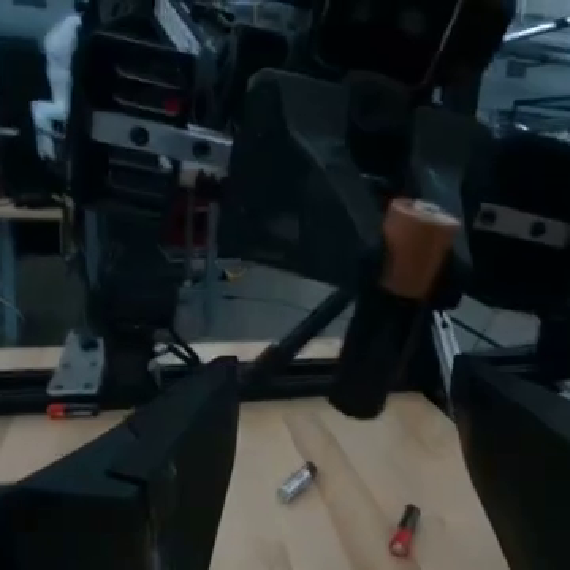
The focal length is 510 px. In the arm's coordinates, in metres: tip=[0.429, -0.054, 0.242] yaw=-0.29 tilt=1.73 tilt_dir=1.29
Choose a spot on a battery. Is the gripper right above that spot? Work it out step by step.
Battery: pixel (391, 311)
Spot straight below the gripper: (342, 378)
Error right in the image ≈ 0.009 m
Error up in the image ≈ 0.001 m
Image right, in the arm's axes = (cos(yaw), sin(yaw)) = (cos(-0.29), sin(-0.29)) = (0.958, -0.286)
Image up, in the arm's axes = (-sin(yaw), cos(yaw)) = (0.286, 0.958)
Move = error right * image right + error up * image up = 0.009 * (0.958, -0.286) + 0.001 * (0.286, 0.958) = (0.009, -0.002) m
New position = tip + move = (0.429, -0.054) + (0.009, -0.002) = (0.438, -0.056) m
Distance to move = sqrt(0.009^2 + (-0.002)^2) = 0.009 m
Lined up (within 0.02 m)? 0.009 < 0.02, so yes
